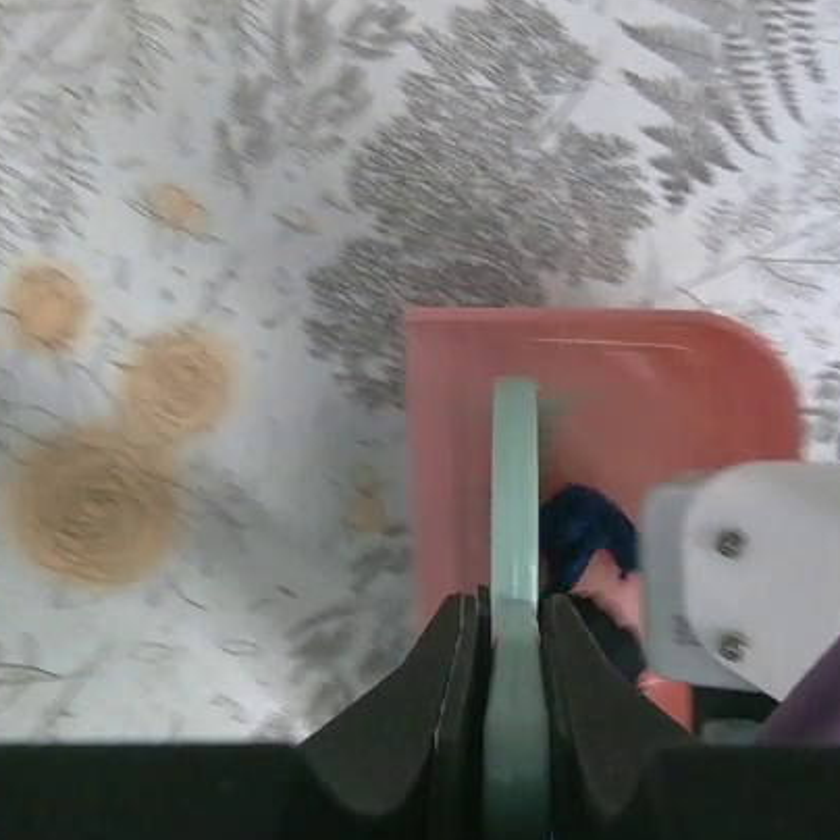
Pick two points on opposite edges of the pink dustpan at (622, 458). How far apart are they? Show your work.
True size ≈ 12.5 cm
Endpoints: (411, 463), (800, 455)
Size in pixels = √((800 − 411)² + (463 − 455)²) = 389 px
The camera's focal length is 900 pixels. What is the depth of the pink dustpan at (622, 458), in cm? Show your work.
Depth = focal length × true size ÷ size in pixels = 900 × 12.5 ÷ 389 = 28.9 cm
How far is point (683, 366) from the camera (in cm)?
29.8
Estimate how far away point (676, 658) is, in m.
0.18
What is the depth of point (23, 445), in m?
0.24
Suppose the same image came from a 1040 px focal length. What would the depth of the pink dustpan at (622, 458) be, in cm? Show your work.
Depth = focal length × true size ÷ size in pixels = 1040 × 12.5 ÷ 389 = 33.4 cm
